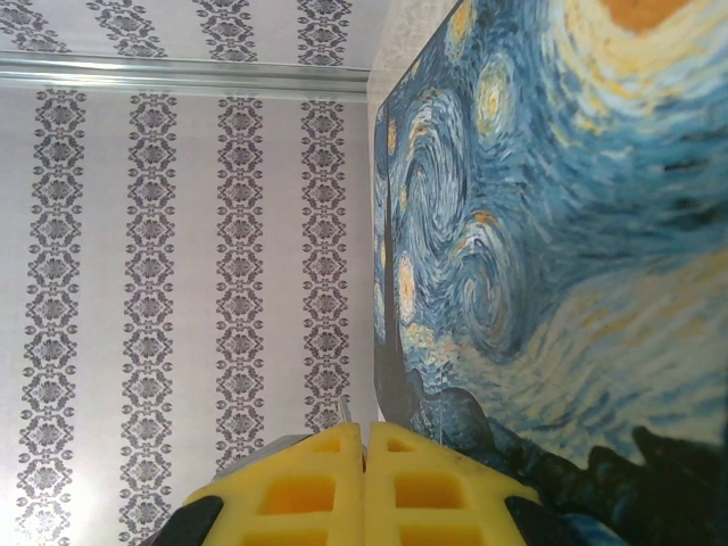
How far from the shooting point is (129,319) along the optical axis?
66.6cm

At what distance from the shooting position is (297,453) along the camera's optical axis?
7.7 cm

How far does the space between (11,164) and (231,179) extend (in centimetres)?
32.0

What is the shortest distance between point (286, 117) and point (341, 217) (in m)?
0.189

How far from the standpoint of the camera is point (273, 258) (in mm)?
707

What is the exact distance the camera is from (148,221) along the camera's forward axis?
26.94 inches

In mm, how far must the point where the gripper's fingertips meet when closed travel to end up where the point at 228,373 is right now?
630

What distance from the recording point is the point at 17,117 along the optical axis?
26.35 inches

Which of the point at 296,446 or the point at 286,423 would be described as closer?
the point at 296,446

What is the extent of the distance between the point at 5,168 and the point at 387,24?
595 millimetres

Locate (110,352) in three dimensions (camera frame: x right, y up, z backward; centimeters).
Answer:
(-37.5, -11.0, -65.8)

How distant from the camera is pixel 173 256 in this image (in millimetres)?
685

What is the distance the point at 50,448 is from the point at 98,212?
35.0 centimetres

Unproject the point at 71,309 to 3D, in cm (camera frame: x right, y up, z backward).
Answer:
(-43.3, -4.7, -65.5)

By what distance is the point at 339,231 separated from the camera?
725 mm

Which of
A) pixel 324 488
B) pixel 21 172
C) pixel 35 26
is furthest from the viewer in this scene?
pixel 21 172

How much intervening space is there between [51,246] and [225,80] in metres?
0.366

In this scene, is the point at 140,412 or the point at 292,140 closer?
the point at 140,412

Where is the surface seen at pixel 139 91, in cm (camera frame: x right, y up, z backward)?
(-35.5, 29.4, -70.1)

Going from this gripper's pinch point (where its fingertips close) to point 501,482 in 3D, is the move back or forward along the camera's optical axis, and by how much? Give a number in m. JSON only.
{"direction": "back", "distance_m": 0.027}

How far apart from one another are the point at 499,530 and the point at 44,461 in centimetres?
77.9

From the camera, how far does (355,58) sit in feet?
2.285

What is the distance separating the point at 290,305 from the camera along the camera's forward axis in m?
0.702

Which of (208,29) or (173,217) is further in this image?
(173,217)

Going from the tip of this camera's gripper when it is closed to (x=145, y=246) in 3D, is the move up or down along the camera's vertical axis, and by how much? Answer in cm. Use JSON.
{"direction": "up", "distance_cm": 8.4}

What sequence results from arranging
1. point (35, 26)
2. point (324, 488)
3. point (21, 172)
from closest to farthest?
point (324, 488), point (35, 26), point (21, 172)

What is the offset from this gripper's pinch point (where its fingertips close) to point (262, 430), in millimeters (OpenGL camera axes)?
(-155, -196, -582)
